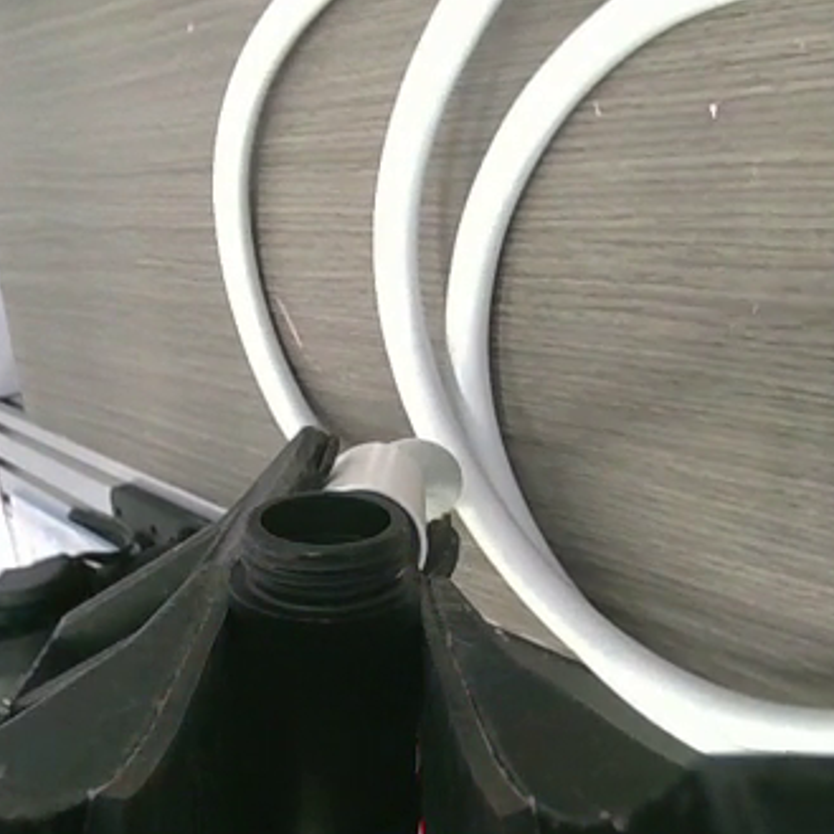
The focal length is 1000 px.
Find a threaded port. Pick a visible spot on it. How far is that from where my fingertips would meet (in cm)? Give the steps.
Where the fingertips would meet: at (324, 605), depth: about 14.9 cm
Threaded port: at (330, 551), depth: about 12.1 cm
Forward = object depth - fingertip depth = 12.1 - 14.9 = -2.8 cm
Right of the fingertips: about 0.1 cm
Down from the fingertips: about -1.0 cm
Distance = sqrt(forward^2 + right^2 + down^2) = sqrt((-2.8)^2 + 0.1^2 + (-1.0)^2) = 3.0 cm
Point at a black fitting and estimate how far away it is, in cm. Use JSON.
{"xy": [325, 627], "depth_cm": 11.9}
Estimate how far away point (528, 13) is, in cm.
27.2
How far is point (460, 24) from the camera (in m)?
0.26
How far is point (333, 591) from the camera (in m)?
0.12
